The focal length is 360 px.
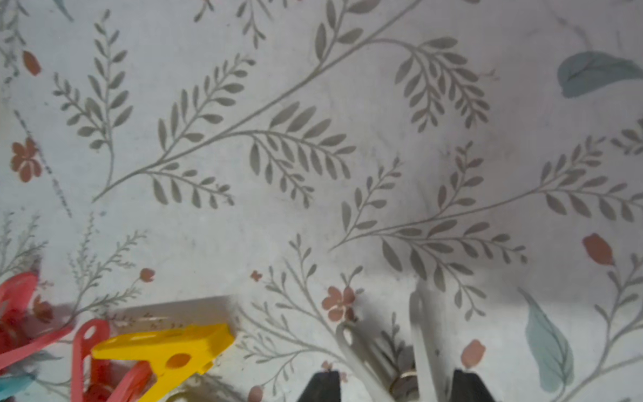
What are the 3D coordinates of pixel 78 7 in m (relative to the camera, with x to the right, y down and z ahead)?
(-0.088, -0.068, 0.155)

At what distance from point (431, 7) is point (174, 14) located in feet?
0.298

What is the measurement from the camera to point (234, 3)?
0.130 metres

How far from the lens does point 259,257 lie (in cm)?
14.0

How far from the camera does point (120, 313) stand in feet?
0.557

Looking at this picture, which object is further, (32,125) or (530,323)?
(32,125)

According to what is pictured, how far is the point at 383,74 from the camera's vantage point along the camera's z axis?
0.113 metres

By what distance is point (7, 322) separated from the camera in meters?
0.187

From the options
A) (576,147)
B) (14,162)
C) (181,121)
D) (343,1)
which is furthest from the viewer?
(14,162)

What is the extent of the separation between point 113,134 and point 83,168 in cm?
2.0

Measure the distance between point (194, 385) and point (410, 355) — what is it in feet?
0.298

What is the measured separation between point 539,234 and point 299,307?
8.6 cm

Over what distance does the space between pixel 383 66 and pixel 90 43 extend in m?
0.114

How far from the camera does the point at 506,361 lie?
0.110 meters

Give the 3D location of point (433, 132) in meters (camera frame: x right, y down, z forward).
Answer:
(0.036, -0.020, 0.109)

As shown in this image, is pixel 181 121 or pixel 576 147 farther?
pixel 181 121

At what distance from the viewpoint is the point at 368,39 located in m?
0.113

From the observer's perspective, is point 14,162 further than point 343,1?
Yes

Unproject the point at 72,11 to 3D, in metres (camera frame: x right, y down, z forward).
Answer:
(-0.091, -0.067, 0.156)

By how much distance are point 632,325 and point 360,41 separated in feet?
0.385

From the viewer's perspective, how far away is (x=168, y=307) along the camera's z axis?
0.525 feet

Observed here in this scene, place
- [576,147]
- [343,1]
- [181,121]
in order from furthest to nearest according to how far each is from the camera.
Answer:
[181,121]
[343,1]
[576,147]

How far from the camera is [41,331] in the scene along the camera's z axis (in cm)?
18.9
